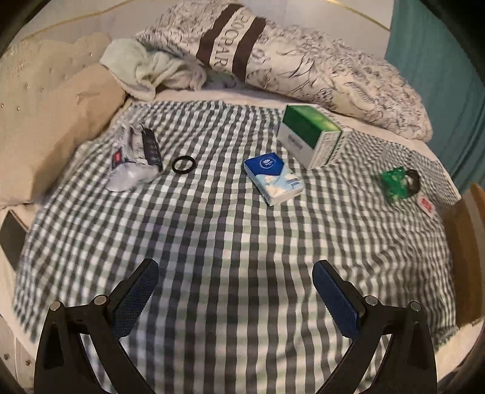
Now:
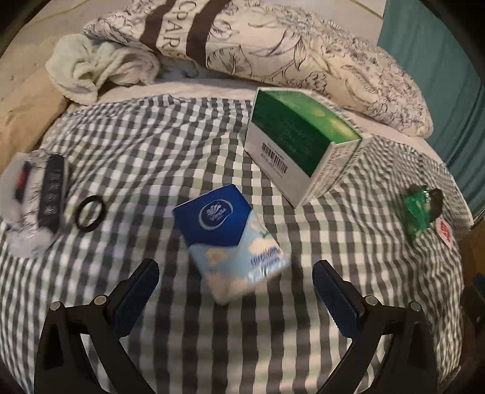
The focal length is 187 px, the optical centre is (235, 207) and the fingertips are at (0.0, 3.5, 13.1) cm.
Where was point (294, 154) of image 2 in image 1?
[306, 139]
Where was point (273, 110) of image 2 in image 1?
[294, 117]
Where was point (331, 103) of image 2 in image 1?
[328, 112]
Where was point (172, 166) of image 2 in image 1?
[235, 144]
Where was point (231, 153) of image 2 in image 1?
[269, 140]
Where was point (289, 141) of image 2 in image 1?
[303, 132]
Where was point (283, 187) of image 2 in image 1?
[300, 157]
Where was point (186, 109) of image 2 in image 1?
[236, 112]
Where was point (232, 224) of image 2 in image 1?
[275, 168]
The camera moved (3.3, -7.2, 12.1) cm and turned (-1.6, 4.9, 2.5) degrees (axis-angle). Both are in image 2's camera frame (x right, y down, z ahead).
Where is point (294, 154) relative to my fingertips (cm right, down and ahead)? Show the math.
Same point in image 1: (306, 139)
Lens distortion: too large to triangulate
Depth ~ 13.6 cm
Right of the camera ~ 4.6 cm
Down from the camera ~ -4.1 cm
From the fingertips = (right, down, depth) - fingertips = (4.6, -4.1, 13.6) - (0.0, 3.5, 13.1) = (4.6, -7.6, 0.5) cm
Between the fingers? no
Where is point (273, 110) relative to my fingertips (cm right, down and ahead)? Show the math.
Same point in image 1: (294, 117)
Lens distortion: too large to triangulate
Depth ~ 13.6 cm
Right of the camera ~ 3.1 cm
Down from the camera ~ -7.9 cm
From the fingertips = (right, down, depth) - fingertips = (3.1, -7.9, 13.6) - (0.0, 3.5, 13.1) = (3.1, -11.4, 0.5) cm
Between the fingers? no
